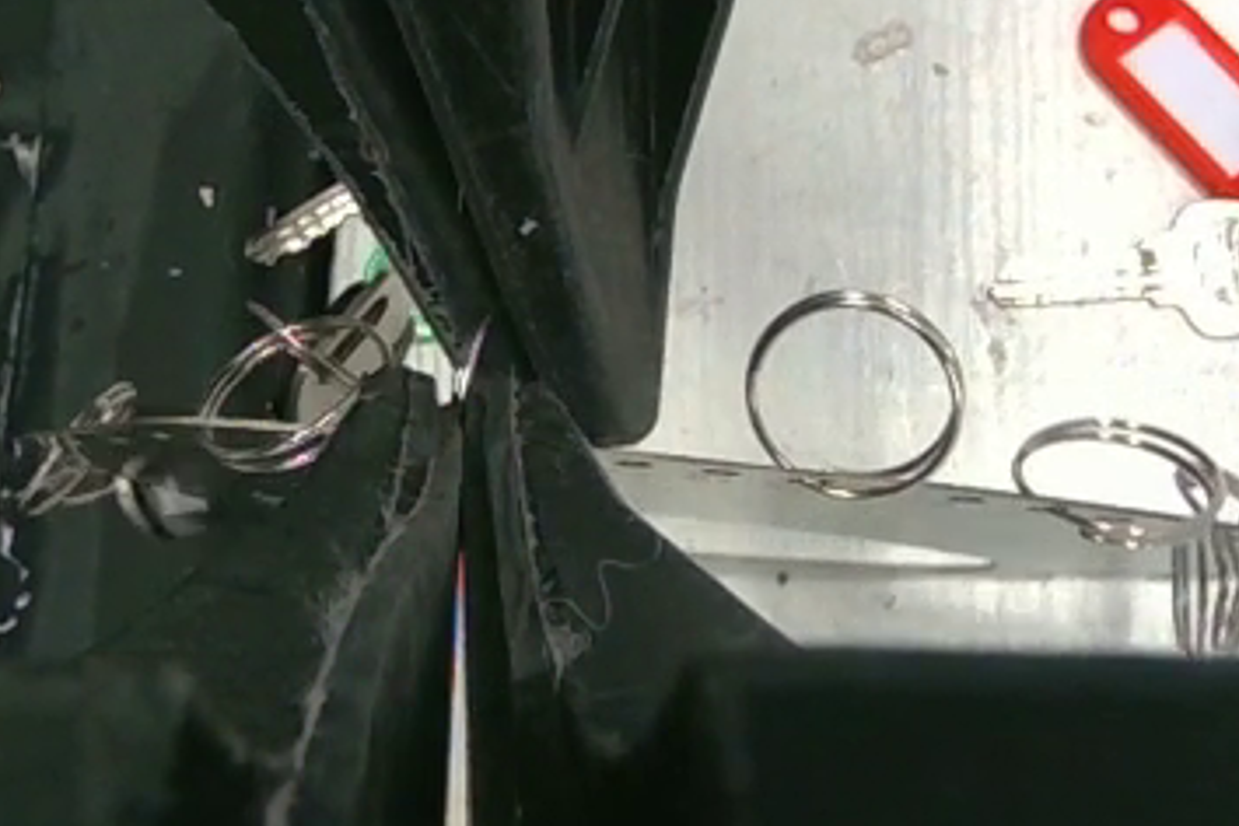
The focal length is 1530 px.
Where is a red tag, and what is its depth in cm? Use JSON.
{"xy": [1205, 106], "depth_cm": 28.1}
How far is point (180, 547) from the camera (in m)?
0.30
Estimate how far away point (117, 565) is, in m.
0.30
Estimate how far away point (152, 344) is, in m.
0.31
